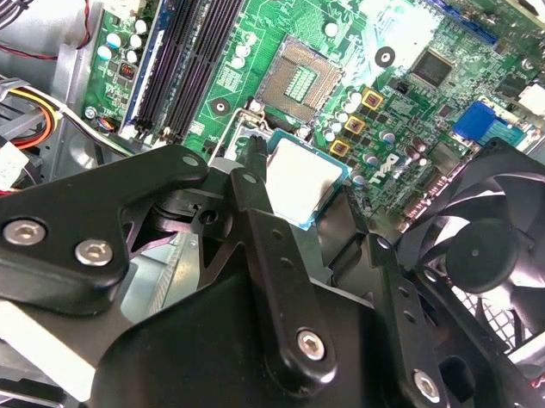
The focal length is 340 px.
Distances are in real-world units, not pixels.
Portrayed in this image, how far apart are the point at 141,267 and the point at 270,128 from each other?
17.8 cm

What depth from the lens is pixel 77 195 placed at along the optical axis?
75 mm

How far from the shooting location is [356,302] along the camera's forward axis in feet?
0.297

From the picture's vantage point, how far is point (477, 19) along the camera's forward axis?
169mm

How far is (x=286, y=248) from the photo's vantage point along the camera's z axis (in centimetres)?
8.5

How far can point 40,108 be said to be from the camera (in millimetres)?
200

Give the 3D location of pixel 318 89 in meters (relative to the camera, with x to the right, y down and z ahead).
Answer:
(0.029, -0.071, 0.212)

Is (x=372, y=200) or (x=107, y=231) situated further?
(x=372, y=200)

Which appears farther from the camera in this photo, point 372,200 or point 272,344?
point 372,200

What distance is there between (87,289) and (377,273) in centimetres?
7.7

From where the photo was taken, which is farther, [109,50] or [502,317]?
[109,50]

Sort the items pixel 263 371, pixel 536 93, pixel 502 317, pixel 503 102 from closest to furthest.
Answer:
1. pixel 263 371
2. pixel 502 317
3. pixel 536 93
4. pixel 503 102

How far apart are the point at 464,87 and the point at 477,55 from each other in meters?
0.019

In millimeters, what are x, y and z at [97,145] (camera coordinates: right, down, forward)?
(-126, -42, 243)

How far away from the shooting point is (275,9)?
19.0 cm

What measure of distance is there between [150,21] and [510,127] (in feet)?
0.714

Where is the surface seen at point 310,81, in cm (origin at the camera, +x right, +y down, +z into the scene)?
(2.3, -7.6, 20.9)

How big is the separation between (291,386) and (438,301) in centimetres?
6.9

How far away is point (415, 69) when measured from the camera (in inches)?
8.10

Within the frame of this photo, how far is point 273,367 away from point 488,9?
17.1 cm

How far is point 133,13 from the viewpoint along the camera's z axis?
0.174 meters

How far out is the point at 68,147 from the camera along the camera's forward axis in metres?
0.246

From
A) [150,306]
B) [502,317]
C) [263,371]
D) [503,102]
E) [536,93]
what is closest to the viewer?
[263,371]
